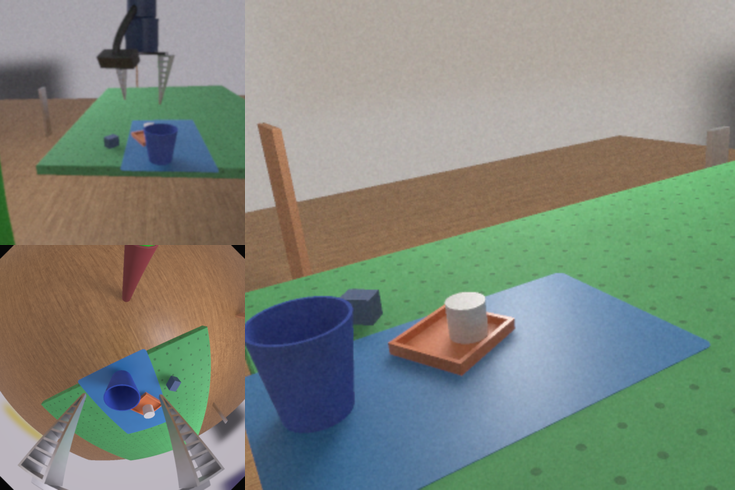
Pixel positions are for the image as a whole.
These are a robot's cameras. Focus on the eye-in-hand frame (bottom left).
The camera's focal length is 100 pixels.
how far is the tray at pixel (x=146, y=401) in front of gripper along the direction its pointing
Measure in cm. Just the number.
17
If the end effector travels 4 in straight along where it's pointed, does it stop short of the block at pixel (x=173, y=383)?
Yes.
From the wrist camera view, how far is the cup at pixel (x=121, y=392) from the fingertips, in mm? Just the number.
187
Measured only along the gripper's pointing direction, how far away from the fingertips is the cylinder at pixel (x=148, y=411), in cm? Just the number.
14
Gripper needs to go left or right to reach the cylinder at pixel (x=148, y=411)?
right
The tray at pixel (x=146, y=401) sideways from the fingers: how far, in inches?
3 to the right
